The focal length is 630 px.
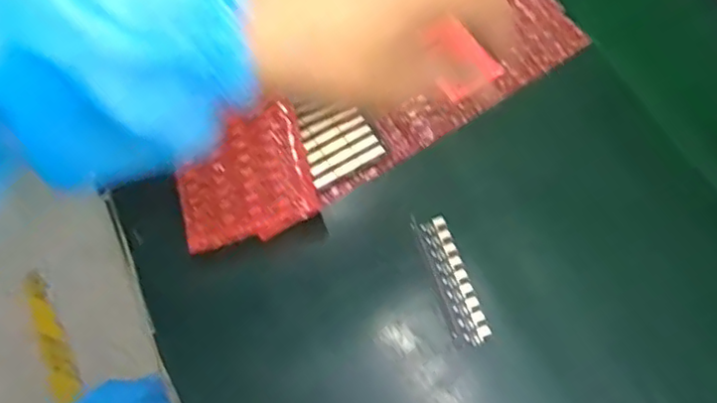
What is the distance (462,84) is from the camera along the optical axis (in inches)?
18.44

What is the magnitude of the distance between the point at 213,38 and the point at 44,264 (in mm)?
947

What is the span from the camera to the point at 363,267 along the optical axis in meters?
0.619

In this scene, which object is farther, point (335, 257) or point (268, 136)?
point (335, 257)

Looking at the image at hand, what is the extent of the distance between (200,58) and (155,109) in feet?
0.073

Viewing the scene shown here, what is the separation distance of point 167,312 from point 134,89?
17.47 inches

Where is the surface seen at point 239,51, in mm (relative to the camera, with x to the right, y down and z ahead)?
(-39, -50, 209)

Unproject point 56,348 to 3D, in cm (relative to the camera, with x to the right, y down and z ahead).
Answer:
(-47.0, 22.9, 97.6)

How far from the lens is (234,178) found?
1.425 feet

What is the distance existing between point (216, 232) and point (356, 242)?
0.755ft

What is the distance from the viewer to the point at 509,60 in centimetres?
47.8

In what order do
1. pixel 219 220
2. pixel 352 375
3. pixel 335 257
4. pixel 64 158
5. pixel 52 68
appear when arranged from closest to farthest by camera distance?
1. pixel 52 68
2. pixel 64 158
3. pixel 219 220
4. pixel 352 375
5. pixel 335 257

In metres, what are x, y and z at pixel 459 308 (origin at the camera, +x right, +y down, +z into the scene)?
(0.066, 0.070, 0.415)

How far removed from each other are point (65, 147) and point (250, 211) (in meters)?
0.191

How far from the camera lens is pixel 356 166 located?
1.489ft

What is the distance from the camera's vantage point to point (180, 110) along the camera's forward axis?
210mm

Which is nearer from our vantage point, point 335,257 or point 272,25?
point 272,25

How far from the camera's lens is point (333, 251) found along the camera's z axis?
0.636 m

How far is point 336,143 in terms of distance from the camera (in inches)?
18.21

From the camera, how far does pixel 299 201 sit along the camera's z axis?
0.429 metres

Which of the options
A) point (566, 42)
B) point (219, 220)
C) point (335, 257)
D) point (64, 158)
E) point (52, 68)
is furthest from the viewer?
point (335, 257)

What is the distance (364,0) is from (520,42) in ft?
0.991

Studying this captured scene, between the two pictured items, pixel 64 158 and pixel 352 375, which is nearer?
pixel 64 158
